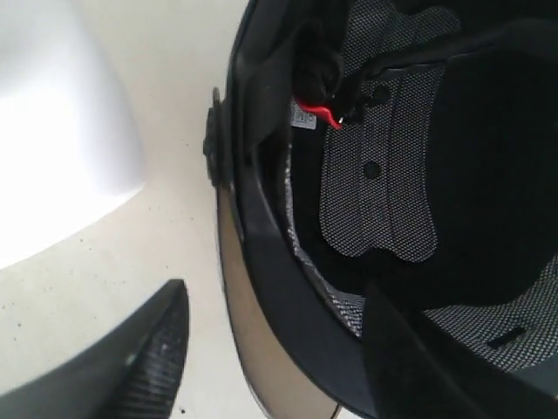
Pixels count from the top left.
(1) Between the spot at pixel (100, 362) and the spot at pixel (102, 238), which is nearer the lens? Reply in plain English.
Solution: The spot at pixel (102, 238) and the spot at pixel (100, 362) differ in depth, and the closer of them is the spot at pixel (100, 362).
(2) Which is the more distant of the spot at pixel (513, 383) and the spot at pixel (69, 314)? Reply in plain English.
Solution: Measured from the camera, the farther of the spot at pixel (513, 383) and the spot at pixel (69, 314) is the spot at pixel (69, 314).
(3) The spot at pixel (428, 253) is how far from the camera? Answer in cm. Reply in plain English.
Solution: The spot at pixel (428, 253) lies at roughly 29.5 centimeters from the camera.
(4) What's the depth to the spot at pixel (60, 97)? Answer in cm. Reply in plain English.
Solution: In this image, the depth of the spot at pixel (60, 97) is roughly 25.8 centimeters.
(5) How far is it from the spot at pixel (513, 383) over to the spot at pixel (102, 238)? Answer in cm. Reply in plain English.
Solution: The distance of the spot at pixel (513, 383) from the spot at pixel (102, 238) is about 24.7 centimeters.
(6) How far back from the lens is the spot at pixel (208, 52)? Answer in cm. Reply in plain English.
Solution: Relative to the camera, the spot at pixel (208, 52) sits at a depth of 29.5 centimeters.
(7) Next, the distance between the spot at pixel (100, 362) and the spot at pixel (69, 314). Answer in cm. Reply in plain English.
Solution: The estimated distance from the spot at pixel (69, 314) to the spot at pixel (100, 362) is 21.4 centimeters.
